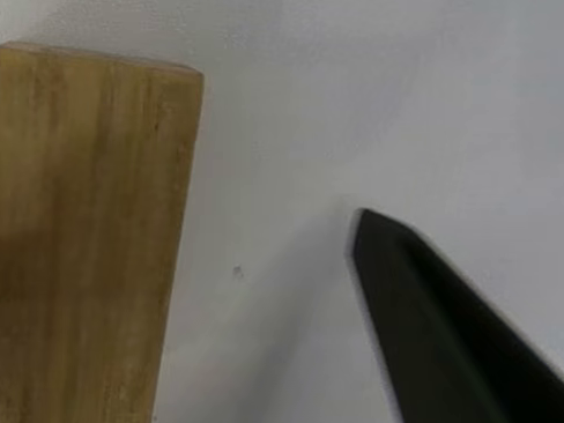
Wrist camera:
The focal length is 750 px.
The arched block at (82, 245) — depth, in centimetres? 10.5 centimetres
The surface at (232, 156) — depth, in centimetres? 13.8 centimetres
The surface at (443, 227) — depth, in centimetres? 15.3 centimetres
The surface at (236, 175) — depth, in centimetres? 13.9 centimetres
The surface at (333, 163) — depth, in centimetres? 14.4 centimetres
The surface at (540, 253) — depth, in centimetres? 16.0 centimetres
